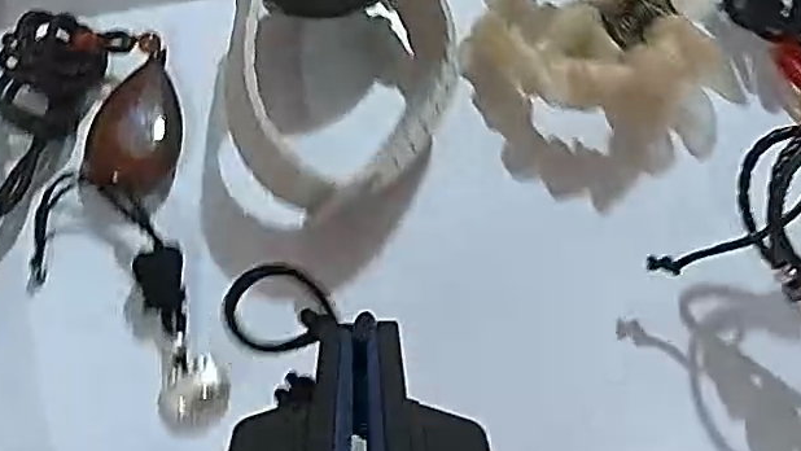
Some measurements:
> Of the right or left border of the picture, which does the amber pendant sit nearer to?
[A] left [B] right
[A] left
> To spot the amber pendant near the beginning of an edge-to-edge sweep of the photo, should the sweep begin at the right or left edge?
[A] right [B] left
[B] left
